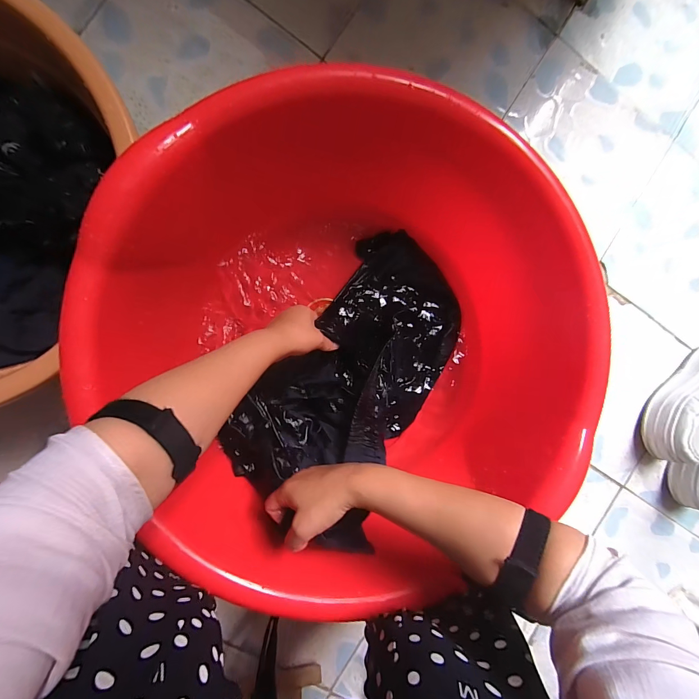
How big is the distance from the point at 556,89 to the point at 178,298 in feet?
2.390

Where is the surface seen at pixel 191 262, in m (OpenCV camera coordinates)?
(-0.205, -0.113, 0.417)

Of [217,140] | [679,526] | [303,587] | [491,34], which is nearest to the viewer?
[217,140]

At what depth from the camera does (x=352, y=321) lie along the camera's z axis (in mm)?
491

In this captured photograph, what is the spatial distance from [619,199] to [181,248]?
0.752 m

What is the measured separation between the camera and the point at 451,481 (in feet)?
1.557

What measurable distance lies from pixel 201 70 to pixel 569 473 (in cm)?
76.1

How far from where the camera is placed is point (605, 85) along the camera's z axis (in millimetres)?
578

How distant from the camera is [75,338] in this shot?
30.2 cm

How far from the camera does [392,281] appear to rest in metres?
0.518

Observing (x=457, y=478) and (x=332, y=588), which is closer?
(x=332, y=588)

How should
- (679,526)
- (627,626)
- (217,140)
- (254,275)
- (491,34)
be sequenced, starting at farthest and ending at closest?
(679,526), (491,34), (254,275), (217,140), (627,626)

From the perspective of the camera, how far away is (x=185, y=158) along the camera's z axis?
0.313 m

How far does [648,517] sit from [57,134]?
3.769ft

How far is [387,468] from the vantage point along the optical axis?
32.5 centimetres

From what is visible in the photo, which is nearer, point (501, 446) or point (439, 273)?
point (501, 446)

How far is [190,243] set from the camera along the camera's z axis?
0.398m

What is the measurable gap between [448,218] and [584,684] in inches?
18.79

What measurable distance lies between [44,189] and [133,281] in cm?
19.4

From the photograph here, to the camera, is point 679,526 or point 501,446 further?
point 679,526

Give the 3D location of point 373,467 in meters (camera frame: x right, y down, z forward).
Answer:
(0.025, 0.122, 0.332)

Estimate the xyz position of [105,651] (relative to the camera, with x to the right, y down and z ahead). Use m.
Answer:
(-0.136, 0.169, 0.179)

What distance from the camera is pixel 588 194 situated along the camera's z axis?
592 mm
